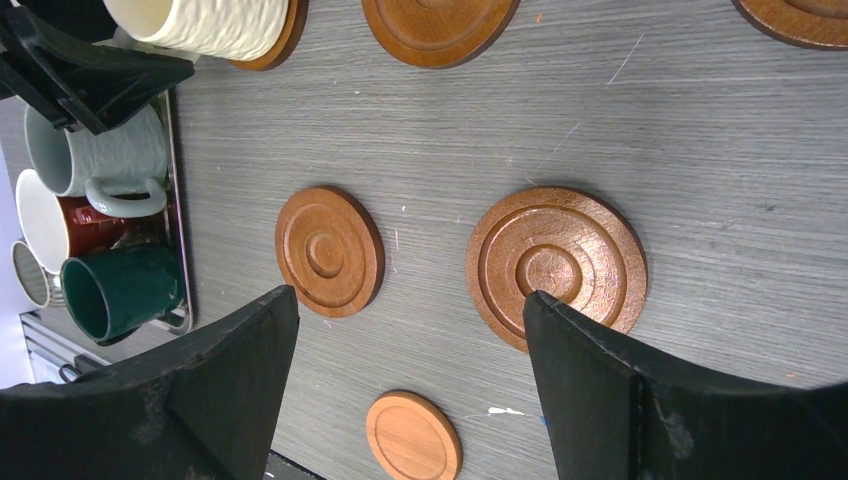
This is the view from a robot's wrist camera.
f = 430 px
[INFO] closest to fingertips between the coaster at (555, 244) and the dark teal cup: coaster
